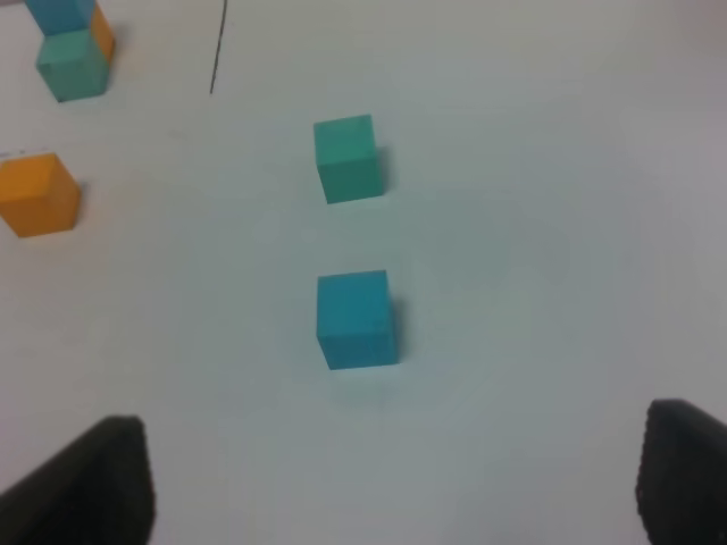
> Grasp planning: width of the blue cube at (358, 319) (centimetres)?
approx. 4cm
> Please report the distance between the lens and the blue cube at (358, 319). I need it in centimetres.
approx. 37cm
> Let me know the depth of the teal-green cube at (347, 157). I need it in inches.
approx. 18in
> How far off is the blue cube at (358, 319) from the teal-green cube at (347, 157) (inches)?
approx. 5in
